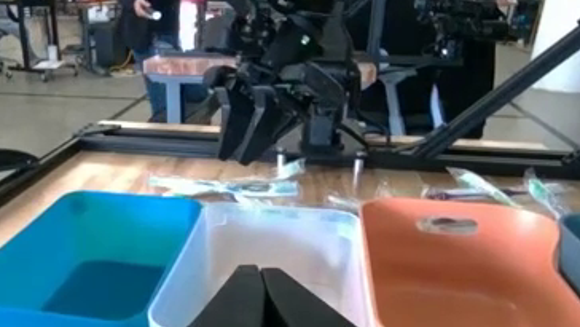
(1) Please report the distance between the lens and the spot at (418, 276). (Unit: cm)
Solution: 43.6 cm.
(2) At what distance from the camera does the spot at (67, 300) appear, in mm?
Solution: 403 mm.
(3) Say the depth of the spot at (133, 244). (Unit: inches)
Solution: 17.9 in.
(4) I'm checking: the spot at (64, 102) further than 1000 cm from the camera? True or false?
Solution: False.
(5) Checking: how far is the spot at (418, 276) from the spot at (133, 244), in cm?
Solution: 24.9 cm.
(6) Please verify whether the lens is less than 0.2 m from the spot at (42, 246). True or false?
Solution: False.
